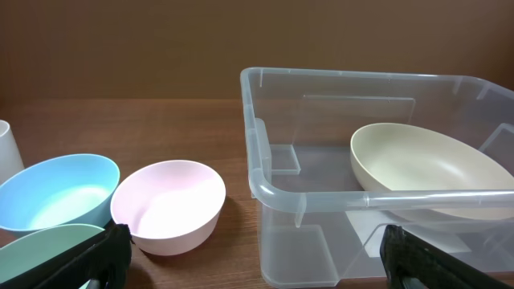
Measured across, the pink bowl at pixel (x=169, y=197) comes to 113 mm.
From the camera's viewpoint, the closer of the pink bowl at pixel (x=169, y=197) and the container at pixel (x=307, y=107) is the pink bowl.
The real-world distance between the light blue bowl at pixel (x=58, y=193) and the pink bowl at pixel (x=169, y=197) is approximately 141 mm.
